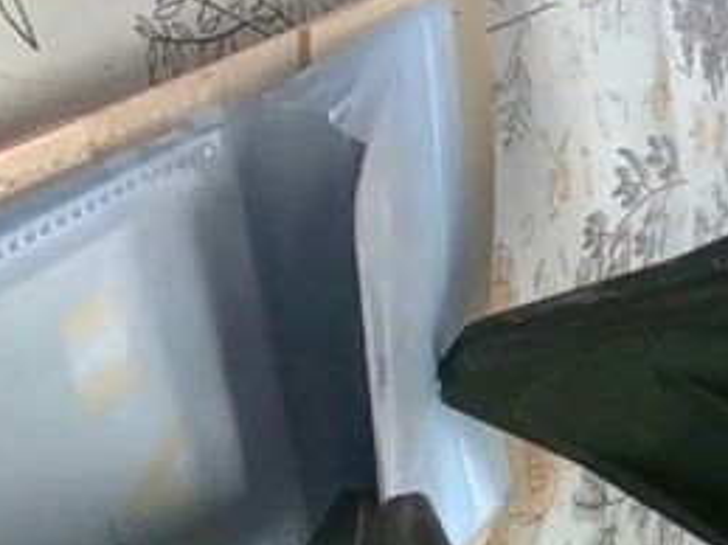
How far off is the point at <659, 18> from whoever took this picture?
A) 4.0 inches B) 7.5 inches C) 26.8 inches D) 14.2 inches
D
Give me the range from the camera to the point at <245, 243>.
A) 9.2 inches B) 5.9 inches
B
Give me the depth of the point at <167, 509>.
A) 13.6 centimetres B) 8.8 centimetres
A
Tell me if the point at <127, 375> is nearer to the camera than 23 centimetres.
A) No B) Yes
B
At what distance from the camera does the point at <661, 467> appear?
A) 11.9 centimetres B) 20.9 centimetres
B
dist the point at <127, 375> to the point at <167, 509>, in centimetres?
1.7 centimetres
